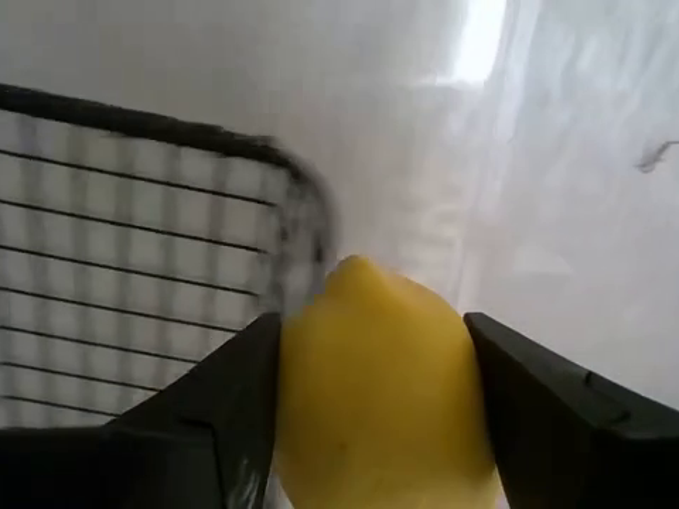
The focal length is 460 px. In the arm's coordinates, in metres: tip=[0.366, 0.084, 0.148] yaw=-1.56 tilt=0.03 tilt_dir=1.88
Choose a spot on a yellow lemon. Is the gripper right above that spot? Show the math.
Yellow lemon: at (378, 381)
Spot straight below the gripper: (377, 335)
Offset right in the picture ≈ -0.002 m
Offset up in the picture ≈ 0.004 m
Picture right, in the arm's axes = (cos(yaw), sin(yaw)) = (cos(-1.56), sin(-1.56)) = (0.011, -1.000)
Picture up, in the arm's axes = (-sin(yaw), cos(yaw)) = (1.000, 0.011)
Move = offset right × picture right + offset up × picture up = -0.002 × (0.011, -1.000) + 0.004 × (1.000, 0.011) = (0.004, 0.002) m
New position = tip + move = (0.366, 0.084) + (0.004, 0.002) = (0.370, 0.086) m
Length of the move = √(0.004² + 0.002²) = 0.004 m
Lined up (within 0.02 m)? 0.004 < 0.02, so yes
